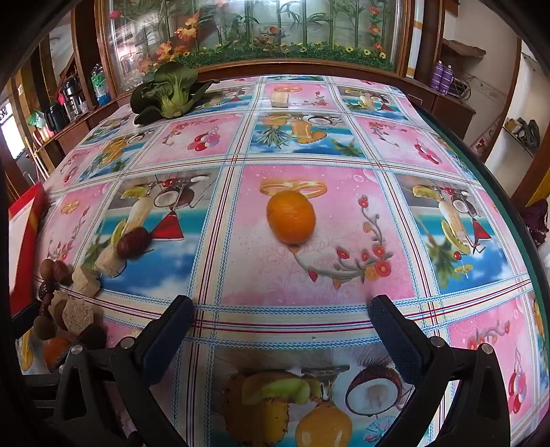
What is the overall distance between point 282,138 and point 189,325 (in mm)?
207

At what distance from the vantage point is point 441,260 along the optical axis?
0.127 m

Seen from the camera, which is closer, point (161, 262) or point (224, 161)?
point (161, 262)

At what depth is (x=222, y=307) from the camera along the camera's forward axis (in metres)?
0.113

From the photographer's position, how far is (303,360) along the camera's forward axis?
9.5cm

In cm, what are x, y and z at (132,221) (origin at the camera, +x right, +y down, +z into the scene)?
(-13.0, -1.3, 15.2)

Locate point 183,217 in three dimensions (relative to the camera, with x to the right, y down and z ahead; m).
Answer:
(-0.077, -0.015, 0.153)

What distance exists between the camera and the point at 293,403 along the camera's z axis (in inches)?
3.20

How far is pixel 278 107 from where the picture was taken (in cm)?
28.8

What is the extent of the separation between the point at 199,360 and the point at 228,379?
0.019 metres

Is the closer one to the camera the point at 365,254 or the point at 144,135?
the point at 365,254

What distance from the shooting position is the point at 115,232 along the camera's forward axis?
145mm

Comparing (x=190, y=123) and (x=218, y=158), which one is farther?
(x=190, y=123)

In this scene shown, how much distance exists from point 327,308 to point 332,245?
0.141ft

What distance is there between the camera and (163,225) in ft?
0.487

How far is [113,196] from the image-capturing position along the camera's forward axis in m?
0.174

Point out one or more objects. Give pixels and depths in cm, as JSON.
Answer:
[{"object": "tablecloth", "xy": [344, 282], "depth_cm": 12.1}, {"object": "table", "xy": [344, 316], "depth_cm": 10.9}, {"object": "orange", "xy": [290, 217], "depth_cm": 12.1}]

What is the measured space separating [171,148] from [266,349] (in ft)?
0.805
